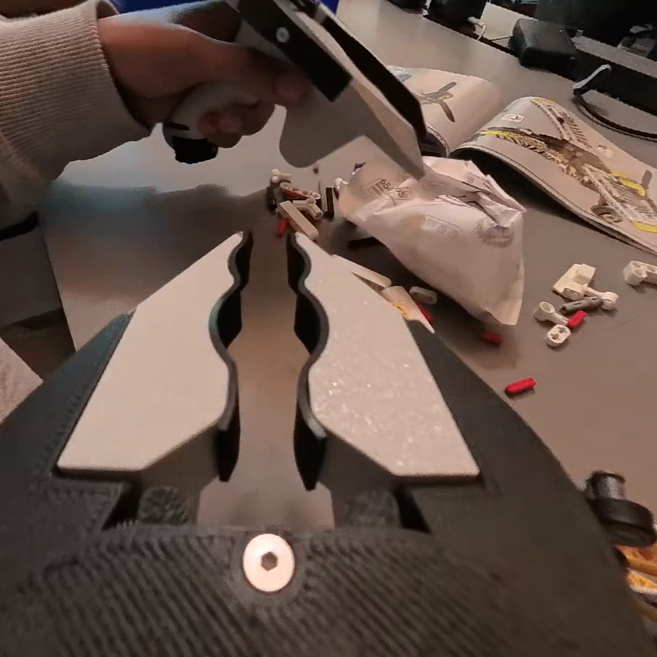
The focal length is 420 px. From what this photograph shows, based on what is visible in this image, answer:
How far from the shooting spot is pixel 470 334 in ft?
0.791

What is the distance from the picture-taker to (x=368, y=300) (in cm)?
10.2

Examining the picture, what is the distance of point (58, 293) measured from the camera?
209mm

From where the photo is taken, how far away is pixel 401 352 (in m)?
0.090

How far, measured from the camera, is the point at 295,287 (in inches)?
4.96

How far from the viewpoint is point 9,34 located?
0.173 m

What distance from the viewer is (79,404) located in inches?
2.79

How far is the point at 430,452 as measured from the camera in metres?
0.073

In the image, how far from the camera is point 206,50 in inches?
7.38

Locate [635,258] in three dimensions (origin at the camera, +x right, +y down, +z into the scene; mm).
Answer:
(197, -51, 303)

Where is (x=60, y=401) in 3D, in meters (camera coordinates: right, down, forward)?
(-0.048, 0.012, 0.071)

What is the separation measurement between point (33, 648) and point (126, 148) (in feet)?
1.097

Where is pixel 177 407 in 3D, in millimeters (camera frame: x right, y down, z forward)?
(-27, 13, 73)
